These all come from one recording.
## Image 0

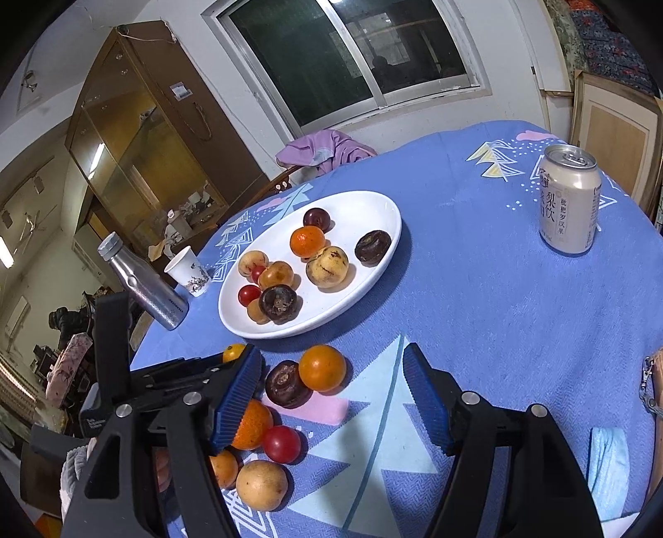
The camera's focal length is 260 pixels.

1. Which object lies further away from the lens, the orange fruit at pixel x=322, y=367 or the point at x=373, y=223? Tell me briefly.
The point at x=373, y=223 is more distant.
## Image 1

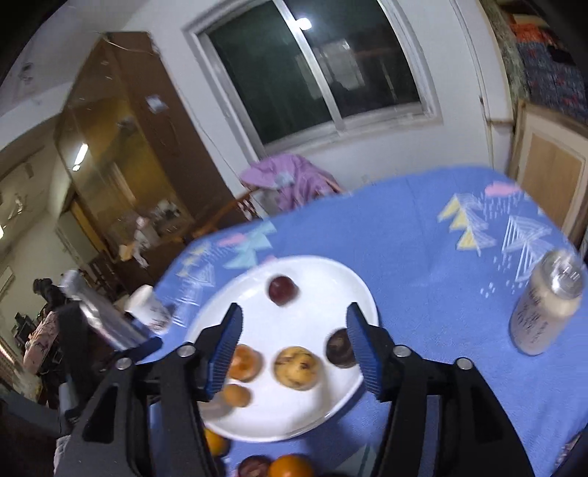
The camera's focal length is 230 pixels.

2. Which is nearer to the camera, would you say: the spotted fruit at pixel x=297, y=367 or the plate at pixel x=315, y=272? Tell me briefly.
Looks like the spotted fruit.
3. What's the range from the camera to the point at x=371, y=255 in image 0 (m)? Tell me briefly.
It's 0.252 meters away.
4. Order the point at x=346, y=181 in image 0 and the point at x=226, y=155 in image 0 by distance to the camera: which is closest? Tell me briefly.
Going with the point at x=346, y=181 in image 0.
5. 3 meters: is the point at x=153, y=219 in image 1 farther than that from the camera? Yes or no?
no
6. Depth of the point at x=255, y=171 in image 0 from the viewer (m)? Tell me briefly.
Estimated at 1.378 meters.
